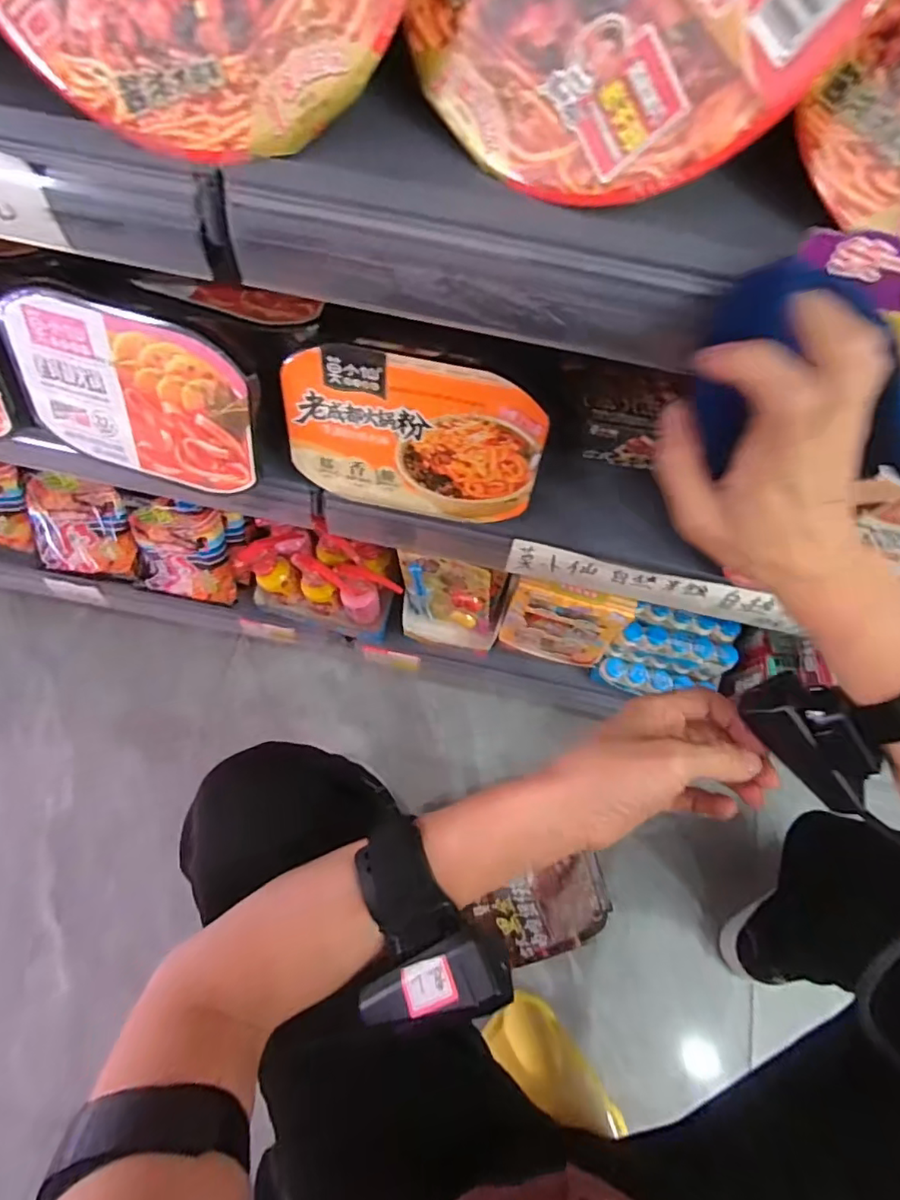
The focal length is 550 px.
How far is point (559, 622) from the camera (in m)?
0.577
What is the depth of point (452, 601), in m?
0.582
